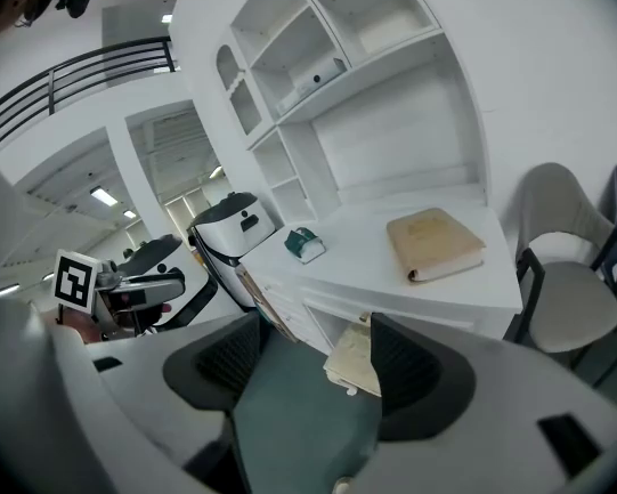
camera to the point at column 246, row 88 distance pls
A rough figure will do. The point at column 246, row 88 sits about 0.62 m away.
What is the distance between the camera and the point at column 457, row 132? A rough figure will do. Estimated at 0.45 m.
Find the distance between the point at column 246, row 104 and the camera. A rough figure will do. Its depth is about 0.69 m.
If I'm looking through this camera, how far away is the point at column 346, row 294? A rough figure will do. Roughly 0.43 m.
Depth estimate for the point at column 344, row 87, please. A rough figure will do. Looks like 0.48 m.
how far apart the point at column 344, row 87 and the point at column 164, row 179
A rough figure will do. About 5.52 m apart.
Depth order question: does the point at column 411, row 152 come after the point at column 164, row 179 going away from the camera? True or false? false
